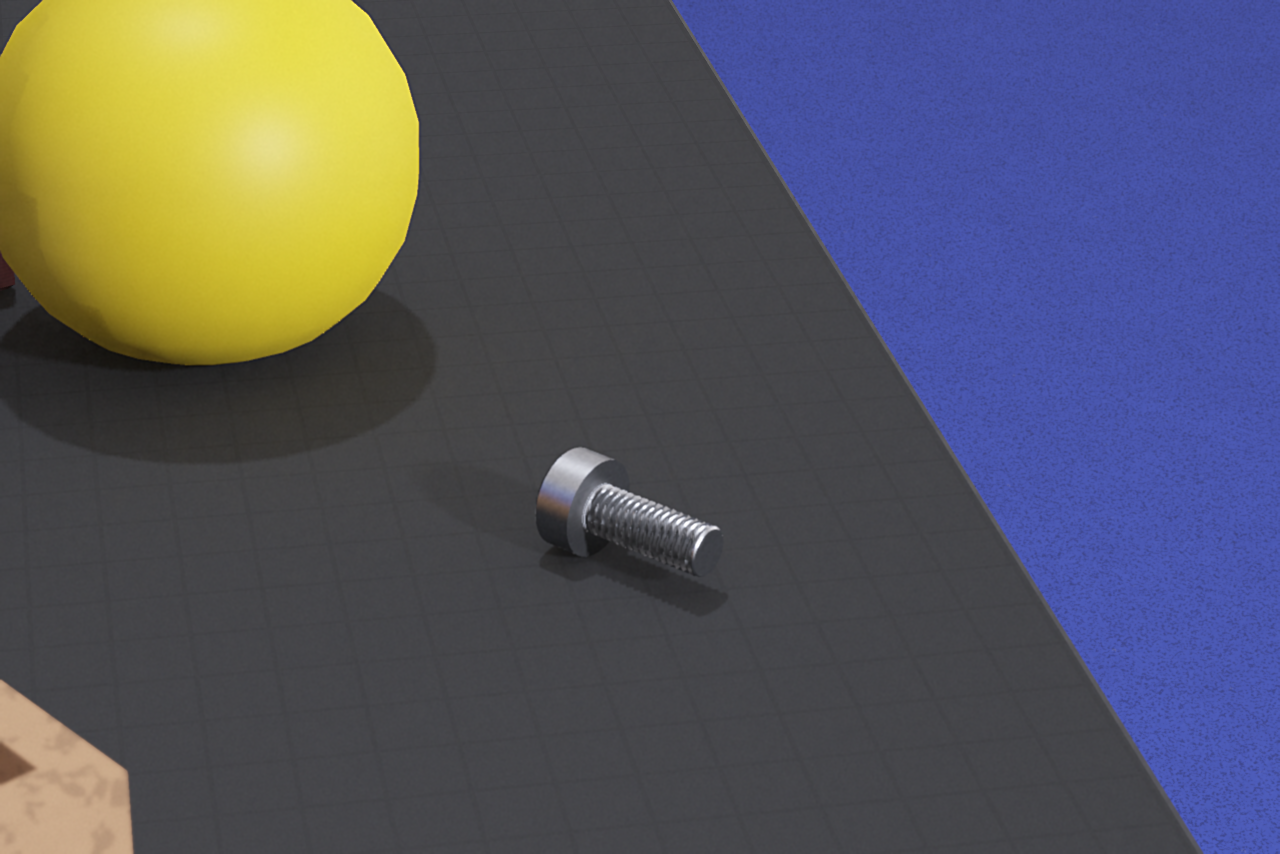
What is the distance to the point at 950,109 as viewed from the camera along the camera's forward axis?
303.8 centimetres

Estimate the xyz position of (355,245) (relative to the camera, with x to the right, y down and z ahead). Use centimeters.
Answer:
(-4.5, -2.9, 47.1)

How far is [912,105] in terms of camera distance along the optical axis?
119.88 inches

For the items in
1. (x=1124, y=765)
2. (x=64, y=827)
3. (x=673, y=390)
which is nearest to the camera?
(x=64, y=827)

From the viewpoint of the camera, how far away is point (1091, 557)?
2242 millimetres

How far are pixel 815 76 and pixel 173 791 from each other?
9.075ft

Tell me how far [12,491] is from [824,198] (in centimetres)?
240.0

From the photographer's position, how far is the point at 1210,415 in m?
2.45

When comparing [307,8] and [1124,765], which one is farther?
[307,8]

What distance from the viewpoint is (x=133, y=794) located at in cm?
38.5

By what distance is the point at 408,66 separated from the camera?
61.7 centimetres

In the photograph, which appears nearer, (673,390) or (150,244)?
(150,244)

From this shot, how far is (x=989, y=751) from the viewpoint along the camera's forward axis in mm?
399

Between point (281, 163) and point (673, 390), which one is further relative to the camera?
point (673, 390)

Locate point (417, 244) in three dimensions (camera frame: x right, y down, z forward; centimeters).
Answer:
(-4.0, -3.3, 53.9)

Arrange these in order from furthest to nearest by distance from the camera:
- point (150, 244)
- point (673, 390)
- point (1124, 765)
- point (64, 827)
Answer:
point (673, 390) > point (150, 244) > point (1124, 765) > point (64, 827)

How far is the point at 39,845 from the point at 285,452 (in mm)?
215

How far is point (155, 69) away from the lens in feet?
1.49

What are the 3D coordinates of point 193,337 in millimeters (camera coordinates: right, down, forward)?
(-71, -14, 470)

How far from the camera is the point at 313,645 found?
41.8 cm

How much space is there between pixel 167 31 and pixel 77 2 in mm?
19

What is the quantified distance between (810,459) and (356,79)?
94 millimetres

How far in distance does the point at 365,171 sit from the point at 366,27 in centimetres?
2.7
